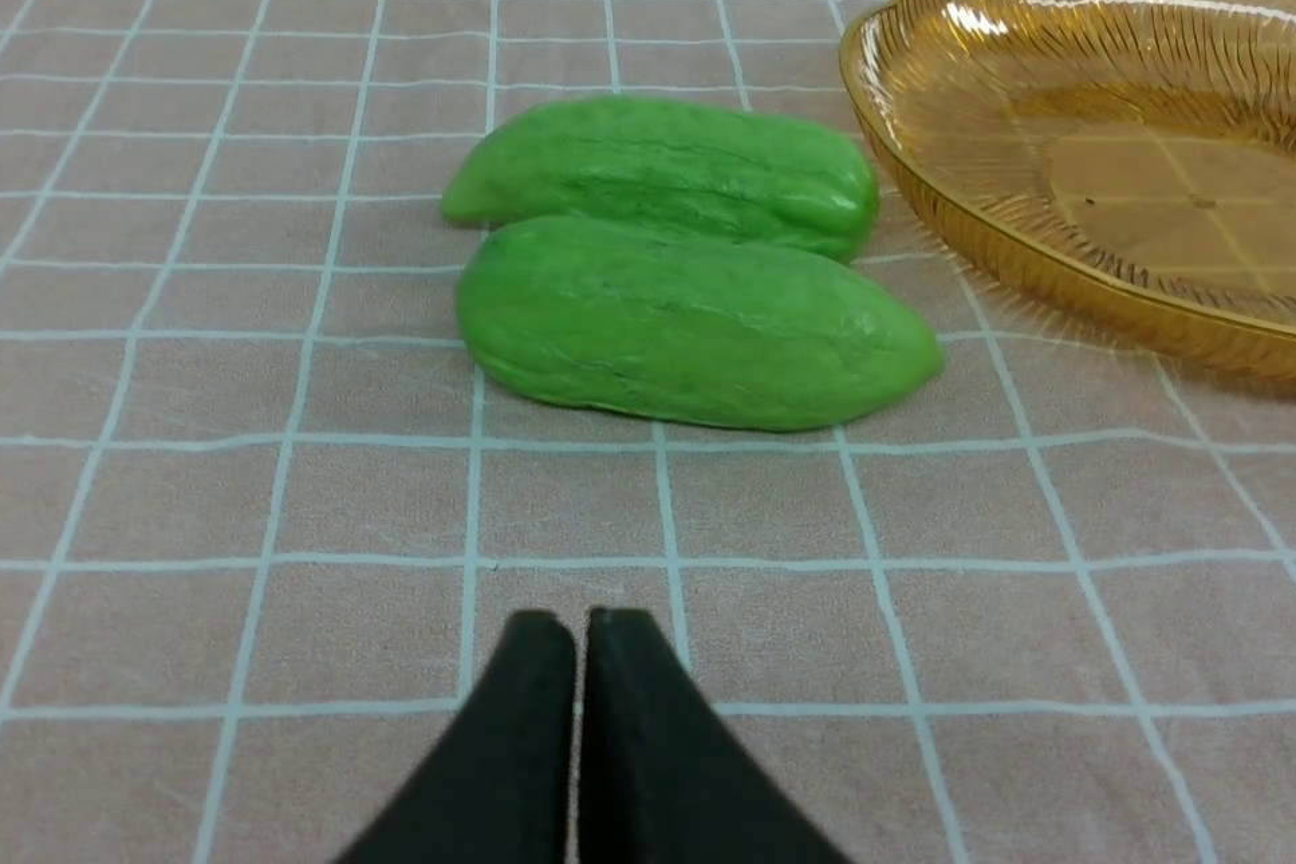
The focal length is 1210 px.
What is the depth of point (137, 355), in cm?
33.4
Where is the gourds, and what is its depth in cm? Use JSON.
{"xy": [664, 173], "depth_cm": 34.6}
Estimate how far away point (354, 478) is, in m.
0.301
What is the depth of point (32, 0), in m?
0.501
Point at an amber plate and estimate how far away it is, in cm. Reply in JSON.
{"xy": [1141, 154], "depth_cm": 42.3}
